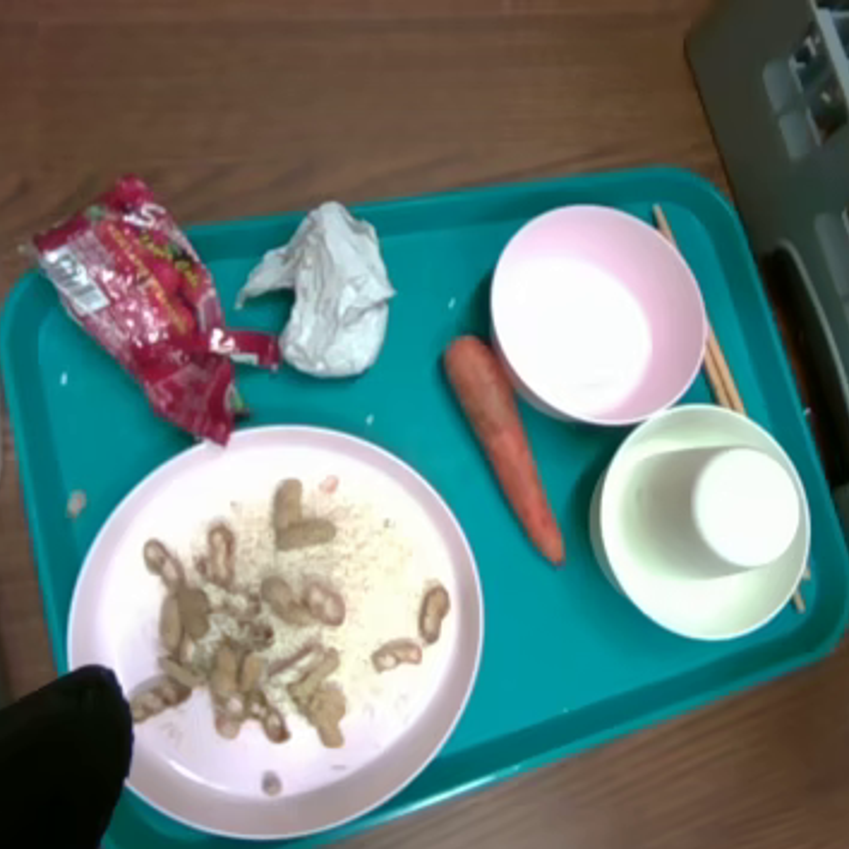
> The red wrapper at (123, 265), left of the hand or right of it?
left
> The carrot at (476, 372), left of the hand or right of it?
left
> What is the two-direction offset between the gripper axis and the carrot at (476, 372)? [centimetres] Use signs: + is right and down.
[-1.4, 7.6]
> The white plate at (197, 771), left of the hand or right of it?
left
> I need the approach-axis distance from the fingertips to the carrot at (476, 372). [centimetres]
30.3
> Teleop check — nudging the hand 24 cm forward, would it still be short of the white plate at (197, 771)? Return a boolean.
false
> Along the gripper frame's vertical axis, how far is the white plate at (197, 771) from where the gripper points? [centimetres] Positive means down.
22.2
